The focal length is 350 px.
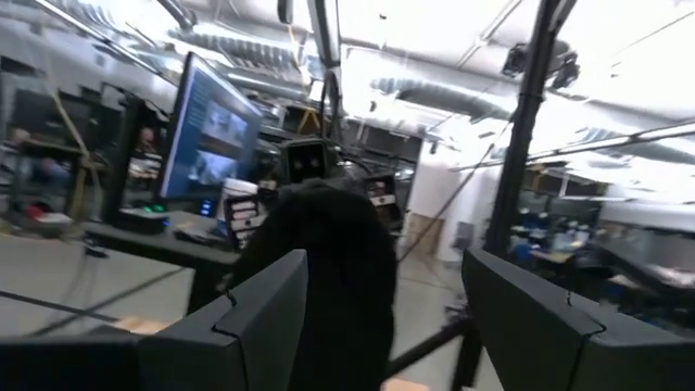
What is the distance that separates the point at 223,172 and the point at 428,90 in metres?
3.963

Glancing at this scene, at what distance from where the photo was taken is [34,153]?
3.757 metres

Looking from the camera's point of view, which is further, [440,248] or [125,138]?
[440,248]

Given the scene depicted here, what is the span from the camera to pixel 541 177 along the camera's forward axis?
566.6 centimetres

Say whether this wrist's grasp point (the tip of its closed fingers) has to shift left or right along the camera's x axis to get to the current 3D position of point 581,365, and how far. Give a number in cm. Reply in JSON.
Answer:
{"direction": "right", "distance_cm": 2.9}

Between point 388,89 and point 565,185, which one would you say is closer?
point 388,89

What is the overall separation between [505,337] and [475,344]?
0.682 metres

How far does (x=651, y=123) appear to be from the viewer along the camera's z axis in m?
4.173

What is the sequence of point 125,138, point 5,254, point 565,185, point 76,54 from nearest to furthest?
point 125,138 → point 5,254 → point 76,54 → point 565,185

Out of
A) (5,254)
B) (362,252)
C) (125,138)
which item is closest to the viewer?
(362,252)

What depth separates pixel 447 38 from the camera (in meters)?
4.026

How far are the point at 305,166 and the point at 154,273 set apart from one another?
3.869m

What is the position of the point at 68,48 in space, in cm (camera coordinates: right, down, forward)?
(-371.4, -198.7, 458.8)

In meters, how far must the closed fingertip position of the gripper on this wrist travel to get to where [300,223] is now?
0.165

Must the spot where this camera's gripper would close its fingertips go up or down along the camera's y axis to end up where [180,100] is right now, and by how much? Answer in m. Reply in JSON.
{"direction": "up", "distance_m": 0.288}

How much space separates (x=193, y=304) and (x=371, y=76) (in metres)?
4.252

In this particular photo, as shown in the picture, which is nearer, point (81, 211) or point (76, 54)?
point (81, 211)

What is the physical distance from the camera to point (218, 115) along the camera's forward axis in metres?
1.186

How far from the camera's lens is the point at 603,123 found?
427.8cm

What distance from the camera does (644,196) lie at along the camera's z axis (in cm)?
505.8

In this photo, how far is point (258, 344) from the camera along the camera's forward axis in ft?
0.218

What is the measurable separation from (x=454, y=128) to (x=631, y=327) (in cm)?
610.8

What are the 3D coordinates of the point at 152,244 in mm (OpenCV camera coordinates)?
(-582, 135, 1029)

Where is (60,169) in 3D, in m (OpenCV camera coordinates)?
(-3.276, -0.327, 3.925)

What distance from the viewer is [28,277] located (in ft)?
9.461

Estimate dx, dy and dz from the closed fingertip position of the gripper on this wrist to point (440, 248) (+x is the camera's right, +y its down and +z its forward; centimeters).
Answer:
(161.3, 86.9, 623.1)

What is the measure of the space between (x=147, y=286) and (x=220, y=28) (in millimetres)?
3183
